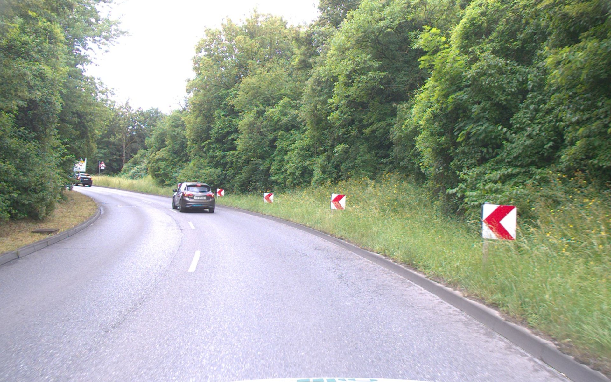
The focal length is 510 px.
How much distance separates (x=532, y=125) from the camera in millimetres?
11553

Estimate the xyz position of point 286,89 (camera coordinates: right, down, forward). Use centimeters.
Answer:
(-183, -727, 3980)

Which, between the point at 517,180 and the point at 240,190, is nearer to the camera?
the point at 517,180

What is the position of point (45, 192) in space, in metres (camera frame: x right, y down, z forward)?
(-8.41, 0.14, 16.32)

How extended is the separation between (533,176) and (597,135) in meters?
1.76

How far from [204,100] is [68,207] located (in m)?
19.9

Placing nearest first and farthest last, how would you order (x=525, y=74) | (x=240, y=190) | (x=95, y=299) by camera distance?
(x=95, y=299), (x=525, y=74), (x=240, y=190)

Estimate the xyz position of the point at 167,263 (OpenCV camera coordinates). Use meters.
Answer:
(-2.87, 1.44, 10.35)

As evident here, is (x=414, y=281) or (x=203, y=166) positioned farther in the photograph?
(x=203, y=166)

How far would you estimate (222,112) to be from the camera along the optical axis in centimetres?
4124

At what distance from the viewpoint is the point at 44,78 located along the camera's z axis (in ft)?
48.7

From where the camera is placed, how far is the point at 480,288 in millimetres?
6624

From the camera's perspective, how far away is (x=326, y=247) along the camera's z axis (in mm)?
13259

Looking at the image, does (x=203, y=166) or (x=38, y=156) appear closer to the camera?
(x=38, y=156)

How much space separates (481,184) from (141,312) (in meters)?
8.38

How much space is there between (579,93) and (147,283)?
9007 millimetres

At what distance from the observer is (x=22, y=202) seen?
15580 mm

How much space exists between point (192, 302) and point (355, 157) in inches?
728

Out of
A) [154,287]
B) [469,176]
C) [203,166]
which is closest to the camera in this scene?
[154,287]

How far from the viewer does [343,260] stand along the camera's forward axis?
11.0 metres

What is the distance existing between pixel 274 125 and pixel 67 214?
608 inches

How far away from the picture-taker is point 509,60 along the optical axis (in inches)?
496

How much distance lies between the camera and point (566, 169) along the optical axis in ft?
34.6
